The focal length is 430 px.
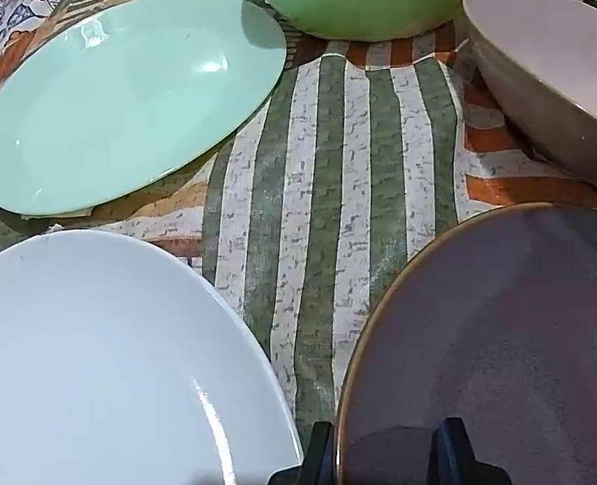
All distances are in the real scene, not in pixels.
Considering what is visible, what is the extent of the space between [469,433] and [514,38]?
0.185 metres

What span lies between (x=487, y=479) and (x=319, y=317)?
7.7cm

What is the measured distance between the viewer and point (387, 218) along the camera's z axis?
0.148 m

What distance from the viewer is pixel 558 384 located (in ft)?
0.378

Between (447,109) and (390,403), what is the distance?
0.120 meters

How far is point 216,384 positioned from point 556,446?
110mm

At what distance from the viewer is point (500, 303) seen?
0.128 metres

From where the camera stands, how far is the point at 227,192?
0.168 metres

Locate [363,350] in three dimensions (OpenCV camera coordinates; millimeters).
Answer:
(18, 30, 115)

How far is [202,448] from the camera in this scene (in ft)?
0.390

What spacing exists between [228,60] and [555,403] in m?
0.227

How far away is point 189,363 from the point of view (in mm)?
130

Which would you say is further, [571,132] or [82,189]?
[82,189]

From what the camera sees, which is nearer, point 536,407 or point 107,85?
point 536,407

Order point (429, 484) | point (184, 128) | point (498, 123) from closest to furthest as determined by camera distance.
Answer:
point (429, 484) → point (498, 123) → point (184, 128)

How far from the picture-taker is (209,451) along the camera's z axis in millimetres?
118

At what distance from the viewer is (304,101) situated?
186mm

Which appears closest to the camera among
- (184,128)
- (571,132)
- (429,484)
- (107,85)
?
(429,484)

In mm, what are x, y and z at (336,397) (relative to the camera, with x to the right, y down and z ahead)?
(11, 47, 125)

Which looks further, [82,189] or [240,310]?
[82,189]

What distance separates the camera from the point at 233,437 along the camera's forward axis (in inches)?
4.63

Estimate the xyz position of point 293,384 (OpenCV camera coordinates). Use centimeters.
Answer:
(-0.2, 4.5, 13.1)
